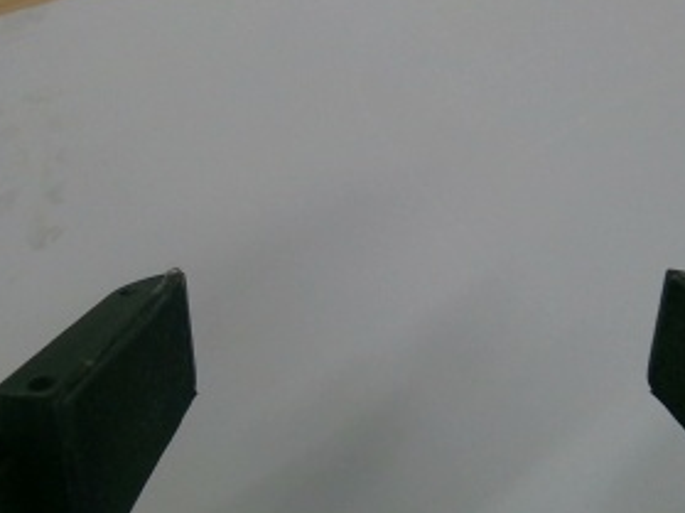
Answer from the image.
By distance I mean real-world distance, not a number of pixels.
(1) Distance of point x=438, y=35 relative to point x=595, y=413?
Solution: 20.3 centimeters.
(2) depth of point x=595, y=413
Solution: 15.0 centimeters.
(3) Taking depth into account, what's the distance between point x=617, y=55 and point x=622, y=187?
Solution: 9.3 centimeters.
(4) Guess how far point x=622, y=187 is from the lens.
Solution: 20.3 centimeters.
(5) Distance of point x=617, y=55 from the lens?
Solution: 25.6 centimeters.
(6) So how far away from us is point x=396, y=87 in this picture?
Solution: 24.9 centimeters.
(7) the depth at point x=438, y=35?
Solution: 27.4 centimeters.
